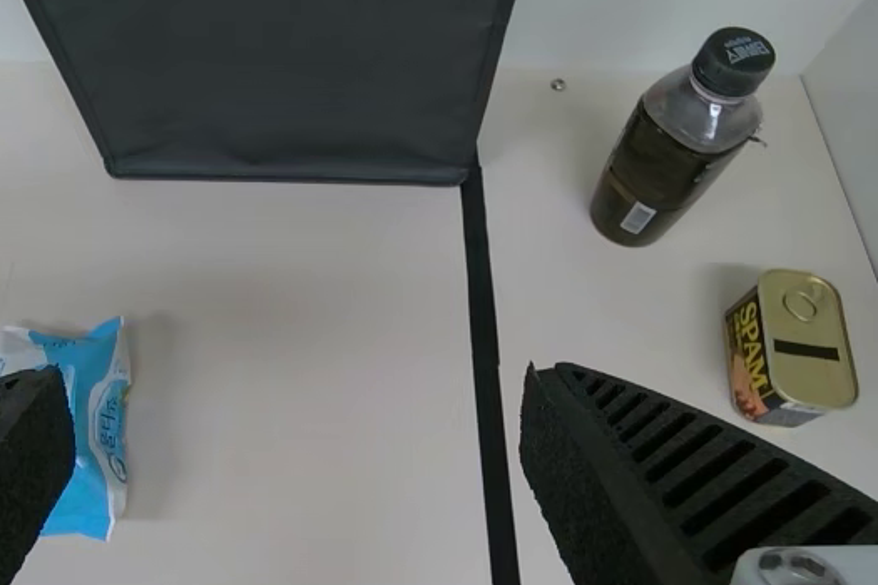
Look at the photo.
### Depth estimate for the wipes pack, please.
In camera coordinates, the wipes pack has a depth of 16.3 inches.

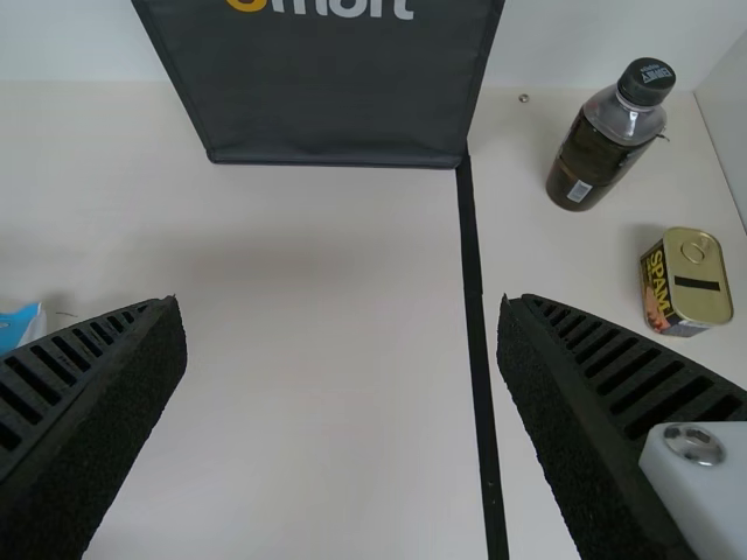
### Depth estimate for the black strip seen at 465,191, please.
In camera coordinates, the black strip seen at 465,191 has a depth of 20.7 inches.

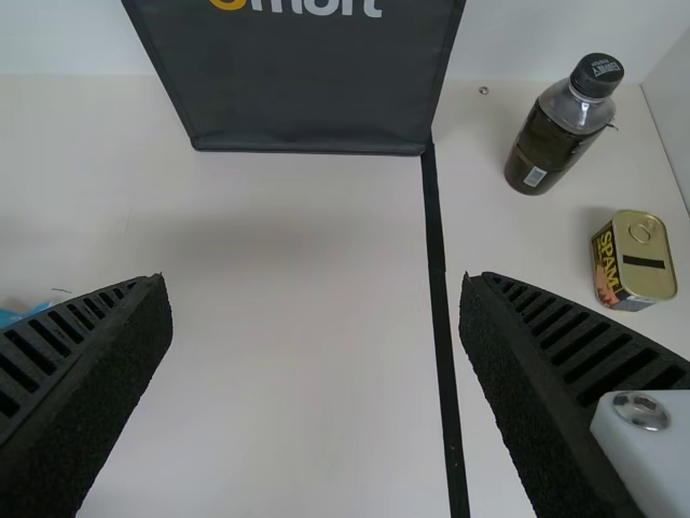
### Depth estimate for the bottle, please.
In camera coordinates, the bottle has a depth of 16.1 inches.

